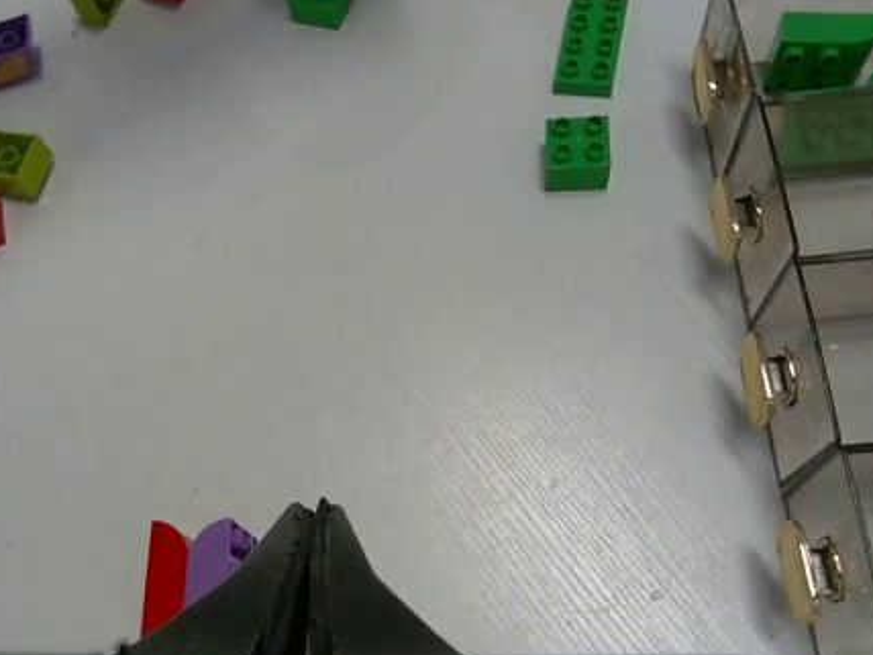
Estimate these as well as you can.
Q1. Of the small green brick at 11,166 or the green lego at 596,15, which would a left-moving sweep hit last? Return JSON.
A1. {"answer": "the small green brick"}

Q2. Between the small green brick at 11,166 and the green lego at 596,15, which would min() with key set to pixel x return, the small green brick at 11,166 or the green lego at 596,15? Return JSON.
A2. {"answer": "the small green brick"}

Q3. Pulling a blind down over this picture from the top, which disappears first: the small green brick at 11,166 or the green lego at 596,15? Return JSON.
A3. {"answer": "the green lego"}

